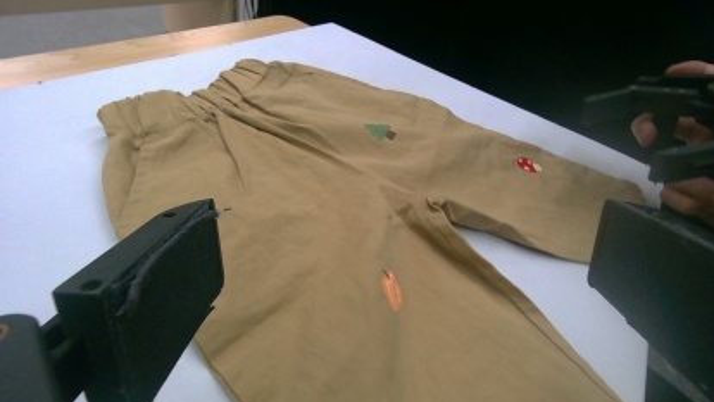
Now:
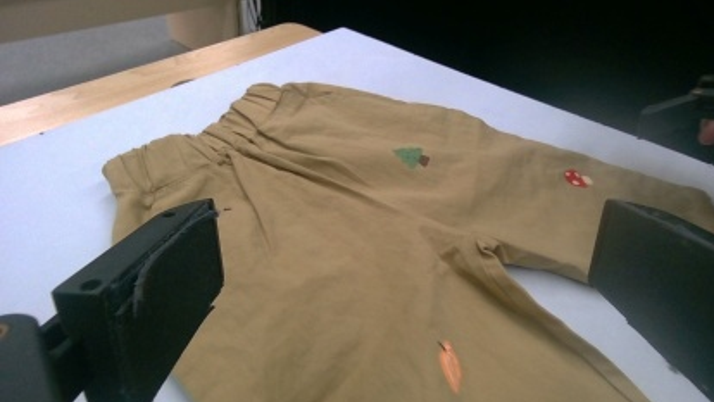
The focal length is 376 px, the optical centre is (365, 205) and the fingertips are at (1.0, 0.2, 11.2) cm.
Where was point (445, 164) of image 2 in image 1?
[410, 140]
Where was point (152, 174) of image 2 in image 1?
[143, 121]
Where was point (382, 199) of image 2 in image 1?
[349, 161]
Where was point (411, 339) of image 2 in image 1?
[359, 265]
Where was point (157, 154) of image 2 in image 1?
[149, 104]
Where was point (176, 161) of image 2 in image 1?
[166, 112]
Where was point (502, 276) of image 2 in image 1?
[446, 226]
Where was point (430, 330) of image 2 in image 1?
[377, 260]
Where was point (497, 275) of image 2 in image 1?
[441, 225]
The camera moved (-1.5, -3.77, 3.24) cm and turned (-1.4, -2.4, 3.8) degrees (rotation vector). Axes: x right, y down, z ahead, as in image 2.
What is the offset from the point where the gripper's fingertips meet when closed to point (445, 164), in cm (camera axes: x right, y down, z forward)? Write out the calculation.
In image 1: (410, 140)
Lens distortion: small
Without the rotation = (410, 140) rotated by (1.4, 2.4, -3.8) degrees = (422, 127)
Shift in y = 127 - 164 = -37 px
Pixels from centre = 127 - 205 = -78 px
Depth = (focal length * move down - pixels from centre * move ahead) / shift = (376 * (-3.77) - (-78) * 3.24) / (-37) = (-1417.52 - (-252.72)) / (-37) = -1164.8 / (-37) = 31.5 cm
Right of the camera = (x - centre x) * depth / focal length = (445 - 365) * 31.5 / 376 = 6.7 cm
Down from the camera = (y - centre y) * depth / focal length = (164 - 205) * 31.5 / 376 = -3.4 cm
From the fingertips = (right, down, depth) - fingertips = (6.7, -3.4, 31.5) - (1.0, 0.2, 11.2) = (5.7, -3.6, 20.3) cm
Between the fingers? no
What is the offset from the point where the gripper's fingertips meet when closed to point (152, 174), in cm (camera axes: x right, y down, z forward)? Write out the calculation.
In image 1: (143, 121)
Lens distortion: small
Without the rotation = (143, 121) rotated by (1.4, 2.4, -3.8) degrees = (157, 128)
Shift in y = 128 - 174 = -46 px
Pixels from centre = 128 - 205 = -77 px
Depth = (focal length * move down - pixels from centre * move ahead) / shift = (376 * (-3.77) - (-77) * 3.24) / (-46) = (-1417.52 - (-249.48)) / (-46) = -1168.04 / (-46) = 25.4 cm
Right of the camera = (x - centre x) * depth / focal length = (152 - 365) * 25.4 / 376 = -14.4 cm
Down from the camera = (y - centre y) * depth / focal length = (174 - 205) * 25.4 / 376 = -2.1 cm
From the fingertips = (right, down, depth) - fingertips = (-14.4, -2.1, 25.4) - (1.0, 0.2, 11.2) = (-15.4, -2.3, 14.2) cm
Between the fingers? no
